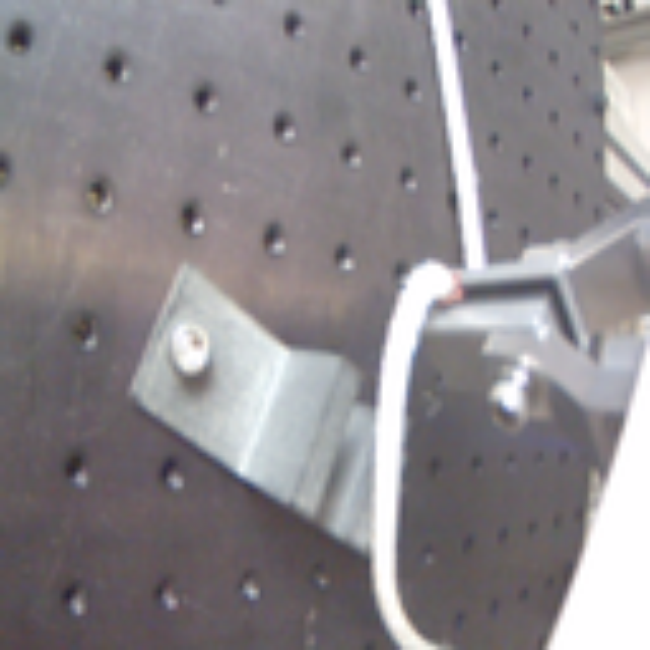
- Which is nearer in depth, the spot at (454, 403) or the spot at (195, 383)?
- the spot at (195, 383)
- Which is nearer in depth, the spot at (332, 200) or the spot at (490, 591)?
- the spot at (332, 200)
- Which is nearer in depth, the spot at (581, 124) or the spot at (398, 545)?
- the spot at (398, 545)
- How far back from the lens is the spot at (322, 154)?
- 0.153 m
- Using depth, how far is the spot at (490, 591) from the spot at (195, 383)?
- 0.148 m
